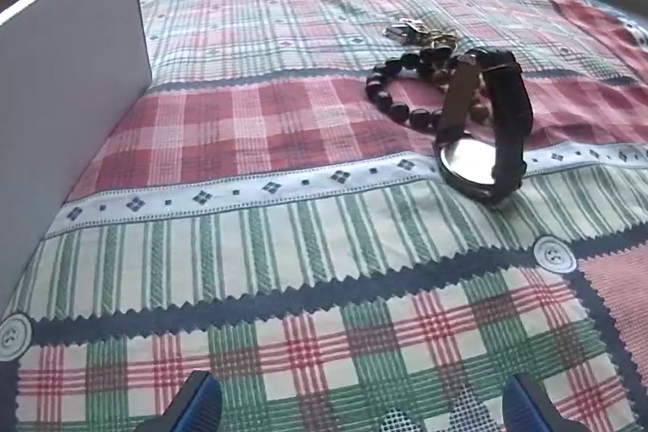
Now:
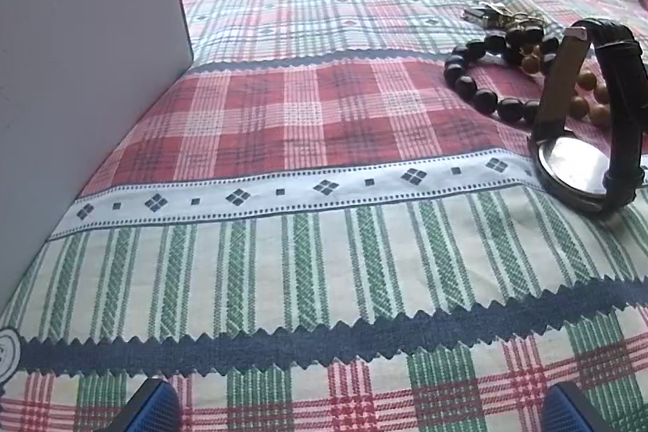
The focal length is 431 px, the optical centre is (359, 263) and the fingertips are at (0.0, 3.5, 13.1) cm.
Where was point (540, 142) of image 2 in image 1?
[442, 144]
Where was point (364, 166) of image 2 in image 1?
[301, 169]
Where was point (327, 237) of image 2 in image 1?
[275, 225]
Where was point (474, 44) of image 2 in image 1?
[392, 62]
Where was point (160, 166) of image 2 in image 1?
[136, 174]
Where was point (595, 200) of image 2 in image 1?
[486, 189]
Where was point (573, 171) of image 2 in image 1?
[469, 167]
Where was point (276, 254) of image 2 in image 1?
[236, 240]
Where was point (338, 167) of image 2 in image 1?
[280, 171]
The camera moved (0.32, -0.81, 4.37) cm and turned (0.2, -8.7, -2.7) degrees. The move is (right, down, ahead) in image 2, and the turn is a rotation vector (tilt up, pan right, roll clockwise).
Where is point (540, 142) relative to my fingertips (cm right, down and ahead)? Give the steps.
Match in image 1: (442, 144)
Lens distortion: too large to triangulate
Estimated depth ~ 16.4 cm
Right of the camera ~ 7.6 cm
Down from the camera ~ -5.1 cm
Offset = (right, down, depth) - fingertips = (7.6, -5.1, 16.4) - (0.0, 3.5, 13.1) = (7.6, -8.6, 3.3) cm
Would closing now pinch that exact spot? no
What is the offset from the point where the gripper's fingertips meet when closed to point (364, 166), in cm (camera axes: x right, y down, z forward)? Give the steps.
Match in image 1: (301, 169)
Lens distortion: small
Without the rotation = (301, 169) rotated by (-0.2, 8.7, 2.7) degrees = (371, 170)
Parallax in x = 371 - 364 = 7 px, too small to triangulate
Estimated depth ~ 16.3 cm
Right of the camera = (x - centre x) * depth / focal length = (364 - 359) * 16.3 / 431 = 0.2 cm
Down from the camera = (y - centre y) * depth / focal length = (166 - 263) * 16.3 / 431 = -3.7 cm
Offset = (right, down, depth) - fingertips = (0.2, -3.7, 16.3) - (0.0, 3.5, 13.1) = (0.2, -7.2, 3.2) cm
Would closing now pinch that exact spot? no
